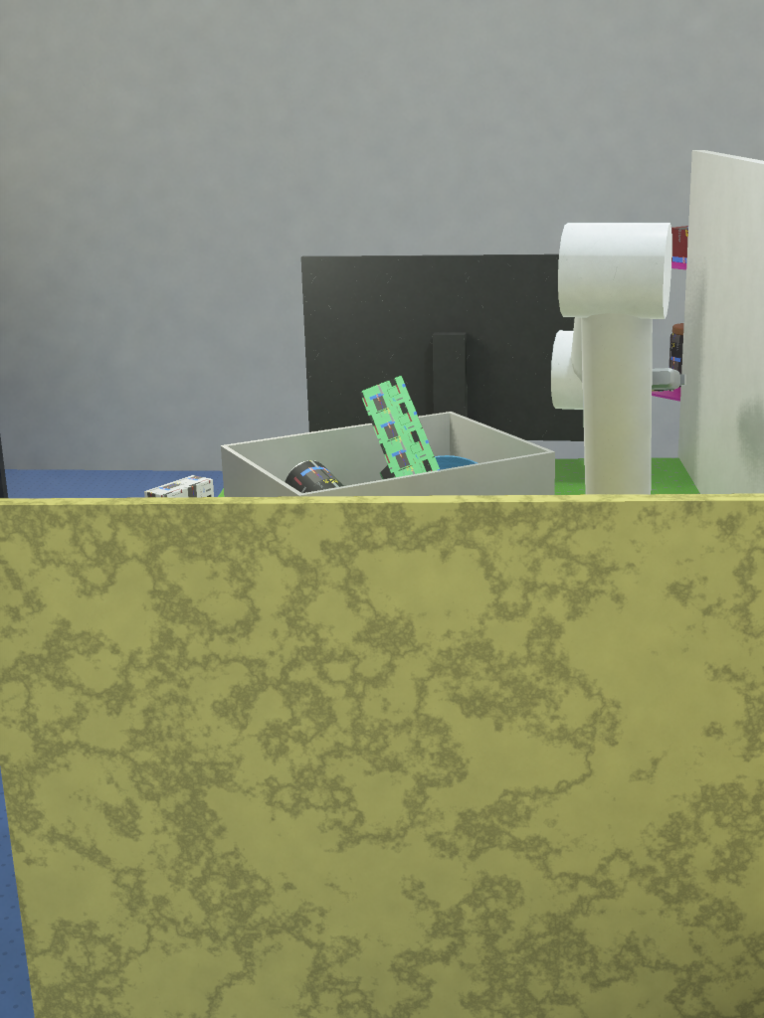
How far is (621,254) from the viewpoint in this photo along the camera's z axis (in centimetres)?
129.0

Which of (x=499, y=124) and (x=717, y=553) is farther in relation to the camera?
(x=499, y=124)

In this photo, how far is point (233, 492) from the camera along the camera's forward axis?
6.096ft

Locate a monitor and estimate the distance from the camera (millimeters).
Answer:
[437, 338], 2107 millimeters

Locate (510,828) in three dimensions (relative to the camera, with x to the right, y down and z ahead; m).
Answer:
(0.124, 0.308, 1.198)

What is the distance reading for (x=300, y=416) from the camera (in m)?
4.87

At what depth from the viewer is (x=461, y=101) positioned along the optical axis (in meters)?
4.44

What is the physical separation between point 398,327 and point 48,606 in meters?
1.11

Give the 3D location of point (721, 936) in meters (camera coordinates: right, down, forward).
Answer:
(0.333, 0.420, 1.220)

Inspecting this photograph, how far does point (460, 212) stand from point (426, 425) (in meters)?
2.71

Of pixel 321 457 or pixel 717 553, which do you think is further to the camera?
pixel 321 457

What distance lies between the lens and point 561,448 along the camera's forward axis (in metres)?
4.78

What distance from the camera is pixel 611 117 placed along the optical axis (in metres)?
4.39

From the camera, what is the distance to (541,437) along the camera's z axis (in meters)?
2.15

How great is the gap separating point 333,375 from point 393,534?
110.7cm

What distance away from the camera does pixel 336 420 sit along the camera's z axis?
7.252ft

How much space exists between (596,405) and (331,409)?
0.87m
